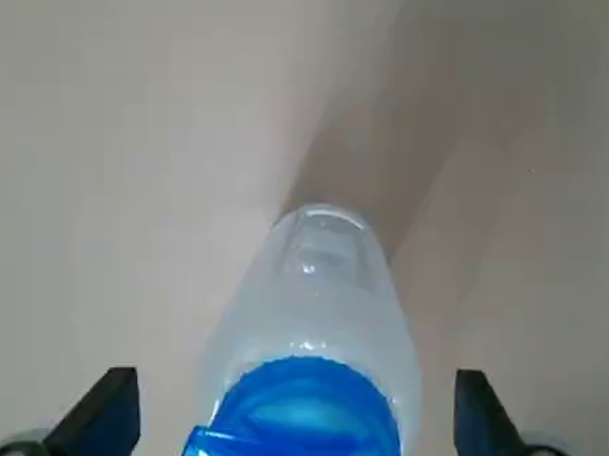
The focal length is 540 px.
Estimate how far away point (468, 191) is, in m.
0.393
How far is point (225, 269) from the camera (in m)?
0.400
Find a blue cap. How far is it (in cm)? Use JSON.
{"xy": [300, 445], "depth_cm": 15.6}
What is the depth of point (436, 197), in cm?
39.4
